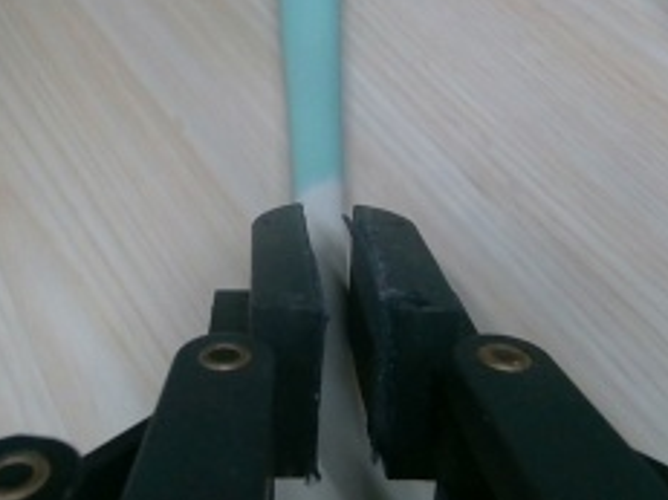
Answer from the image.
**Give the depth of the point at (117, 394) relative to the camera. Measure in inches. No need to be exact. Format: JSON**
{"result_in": 4}

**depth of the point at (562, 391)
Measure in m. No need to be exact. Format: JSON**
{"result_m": 0.07}

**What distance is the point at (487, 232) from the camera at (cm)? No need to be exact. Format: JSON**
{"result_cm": 12}

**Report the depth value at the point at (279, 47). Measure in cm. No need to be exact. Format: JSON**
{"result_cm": 14}

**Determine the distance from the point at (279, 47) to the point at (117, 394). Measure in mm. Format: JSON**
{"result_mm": 80}

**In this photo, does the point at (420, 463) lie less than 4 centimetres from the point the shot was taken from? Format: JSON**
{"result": false}

